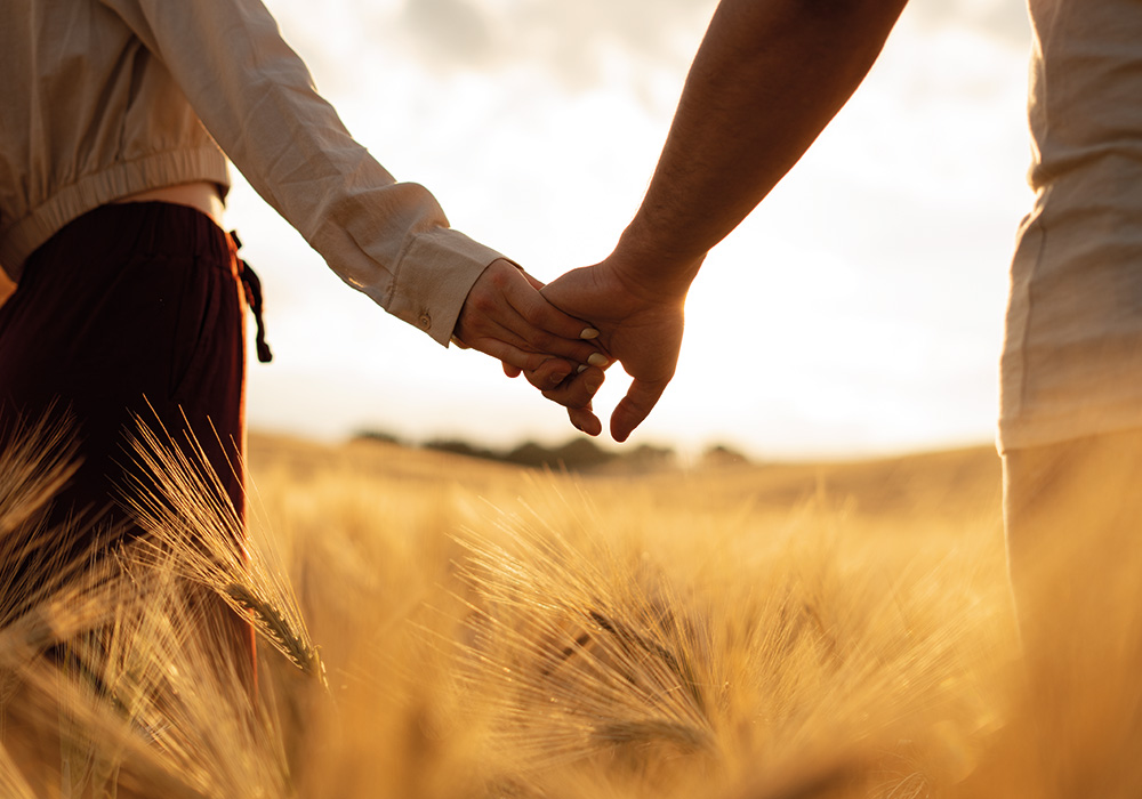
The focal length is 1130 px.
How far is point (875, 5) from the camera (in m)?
0.765
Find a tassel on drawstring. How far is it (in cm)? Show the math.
Pixel: (254, 301)
Edge pixels: (236, 233), (268, 362)
Span in pixels = √((268 − 236)² + (362 − 233)²) = 133 px
True span ≈ 13.0 cm
Depth = focal length × true span / span in pixels = 1130 × 13.0 / 133 = 110.5 cm
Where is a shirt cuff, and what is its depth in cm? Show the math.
Pixel: (437, 280)
Edge pixels: (411, 324), (464, 235)
Span in pixels = √((464 − 411)² + (324 − 235)²) = 104 px
True span ≈ 9.7 cm
Depth = focal length × true span / span in pixels = 1130 × 9.7 / 104 = 105.4 cm
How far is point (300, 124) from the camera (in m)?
0.978
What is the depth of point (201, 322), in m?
0.995
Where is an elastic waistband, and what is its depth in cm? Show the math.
Pixel: (141, 234)
Edge pixels: (33, 252), (225, 234)
Span in pixels = √((225 − 33)² + (252 − 234)²) = 193 px
True span ≈ 16.8 cm
Depth = focal length × true span / span in pixels = 1130 × 16.8 / 193 = 98.4 cm
